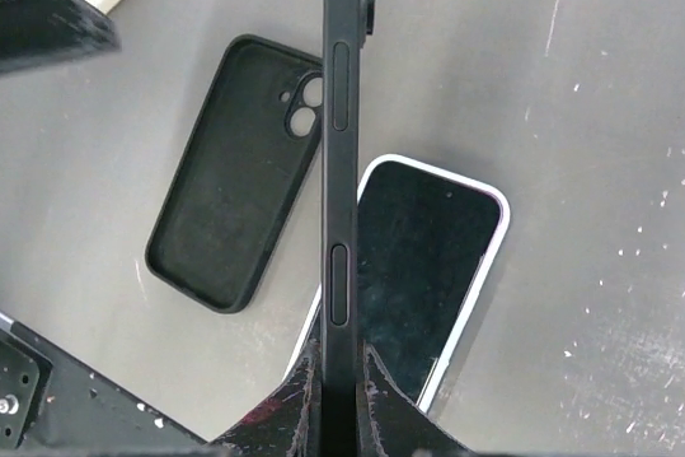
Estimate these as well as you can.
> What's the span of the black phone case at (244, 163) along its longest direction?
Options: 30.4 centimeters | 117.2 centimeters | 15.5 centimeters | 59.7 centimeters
15.5 centimeters
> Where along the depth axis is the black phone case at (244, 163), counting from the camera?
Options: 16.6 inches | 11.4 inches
11.4 inches
